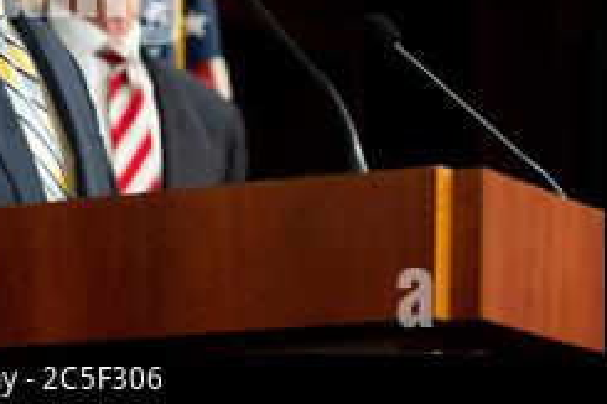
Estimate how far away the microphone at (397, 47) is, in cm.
589.2
